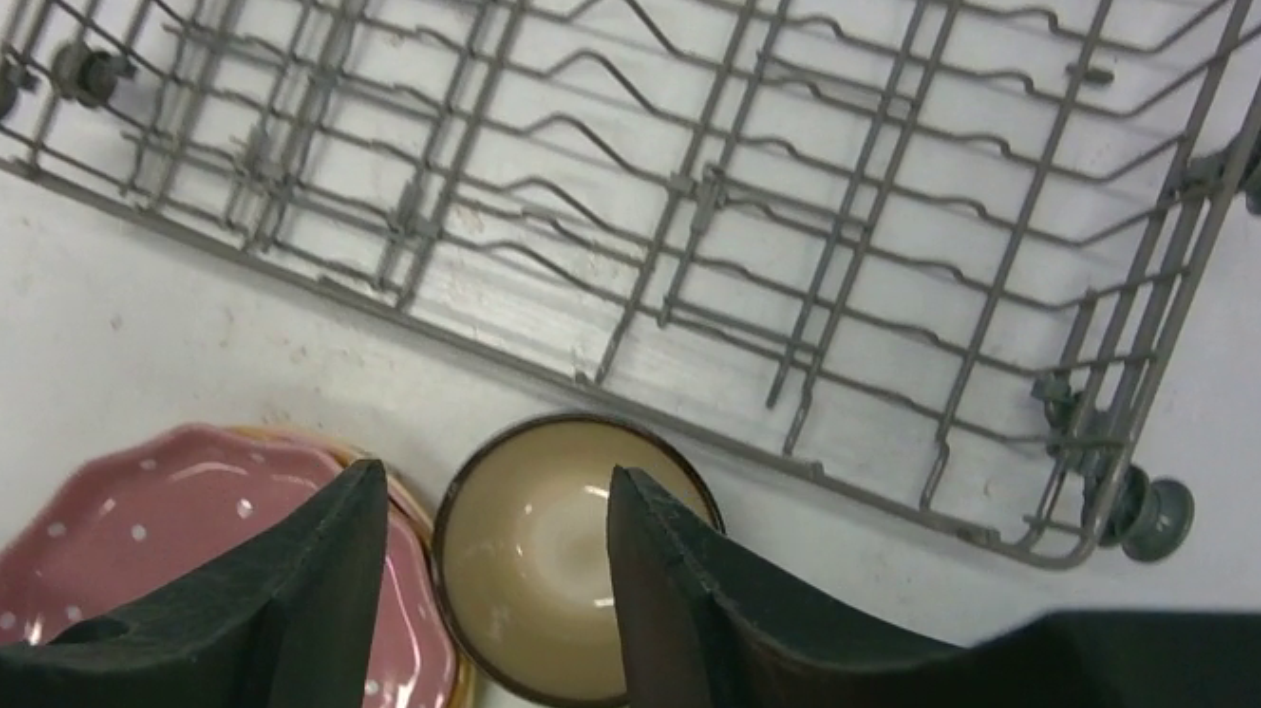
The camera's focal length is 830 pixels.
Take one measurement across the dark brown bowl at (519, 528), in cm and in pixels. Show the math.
Actual span ≈ 11.0 cm
Opposite edges: (492, 675), (631, 425)
Apparent span = √((631 - 492)² + (675 - 425)²) = 286 px
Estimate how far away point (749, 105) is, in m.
0.365
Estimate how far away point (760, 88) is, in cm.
37.1
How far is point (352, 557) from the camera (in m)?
0.116
